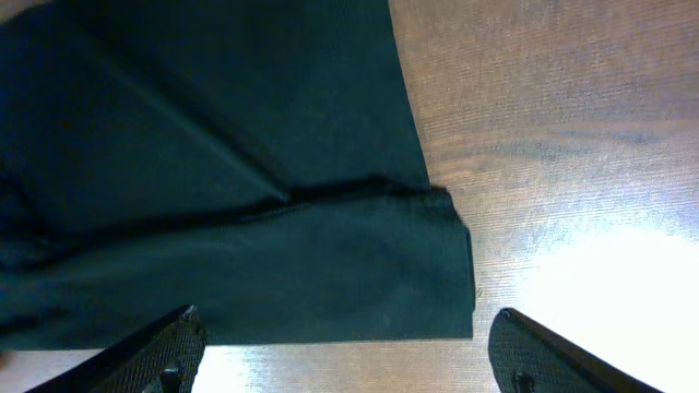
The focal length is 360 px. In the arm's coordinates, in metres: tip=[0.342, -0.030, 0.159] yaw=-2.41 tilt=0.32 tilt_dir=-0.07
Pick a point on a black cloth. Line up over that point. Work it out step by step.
Black cloth: pixel (161, 92)
Going straight down, the gripper lands at: (400, 199)
Error right in the image ≈ -0.195 m
Error up in the image ≈ 0.079 m
Image right, in the arm's axes = (cos(yaw), sin(yaw)) = (cos(-2.41), sin(-2.41)) = (-0.744, -0.668)
Image up, in the arm's axes = (-sin(yaw), cos(yaw)) = (0.668, -0.744)
Move = error right × image right + error up × image up = -0.195 × (-0.744, -0.668) + 0.079 × (0.668, -0.744) = (0.198, 0.071) m
Target = tip + move = (0.342, -0.030) + (0.198, 0.071) = (0.540, 0.041) m
Distance to move = √(0.198² + 0.071²) = 0.210 m
Lined up already (within 0.02 m)? 0.210 ≥ 0.02, so no
